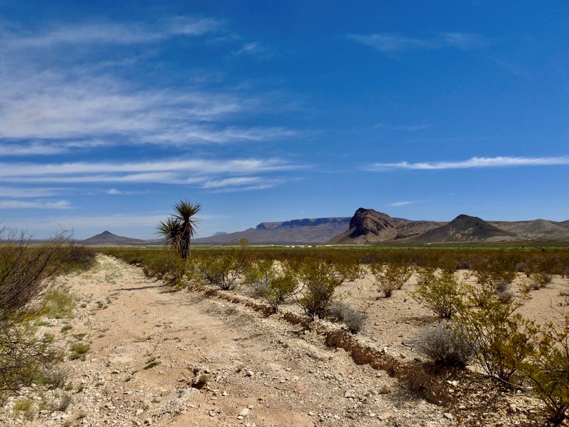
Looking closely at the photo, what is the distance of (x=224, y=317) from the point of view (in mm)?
13070

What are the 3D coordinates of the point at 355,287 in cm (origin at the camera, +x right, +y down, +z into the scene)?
(412, 428, 1941)

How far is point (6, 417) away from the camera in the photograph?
549 centimetres

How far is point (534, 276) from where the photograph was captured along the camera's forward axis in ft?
62.7

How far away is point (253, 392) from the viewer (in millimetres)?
6695

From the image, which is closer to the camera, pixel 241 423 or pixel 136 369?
pixel 241 423

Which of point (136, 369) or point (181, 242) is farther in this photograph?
point (181, 242)

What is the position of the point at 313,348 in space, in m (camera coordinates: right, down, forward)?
(0.74, 3.50, 8.74)

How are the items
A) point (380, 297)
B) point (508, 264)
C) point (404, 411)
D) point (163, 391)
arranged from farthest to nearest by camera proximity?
point (508, 264) → point (380, 297) → point (163, 391) → point (404, 411)

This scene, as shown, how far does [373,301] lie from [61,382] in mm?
11899

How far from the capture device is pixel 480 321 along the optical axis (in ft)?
21.6

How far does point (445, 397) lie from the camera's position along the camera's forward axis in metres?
5.70

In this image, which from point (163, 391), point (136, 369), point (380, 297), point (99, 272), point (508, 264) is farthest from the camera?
point (99, 272)

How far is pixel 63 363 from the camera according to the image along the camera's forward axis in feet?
27.7

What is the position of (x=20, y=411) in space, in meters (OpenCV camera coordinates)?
(-4.50, 3.37, 5.74)

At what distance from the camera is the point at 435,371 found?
21.9 feet

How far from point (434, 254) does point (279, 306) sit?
2969 centimetres

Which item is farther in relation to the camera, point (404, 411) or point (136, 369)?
point (136, 369)

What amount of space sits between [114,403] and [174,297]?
1260 centimetres

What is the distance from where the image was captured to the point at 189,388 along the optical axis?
690cm

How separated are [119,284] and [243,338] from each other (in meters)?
18.4

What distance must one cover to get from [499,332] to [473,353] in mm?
886

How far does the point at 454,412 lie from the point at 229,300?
11.7 m
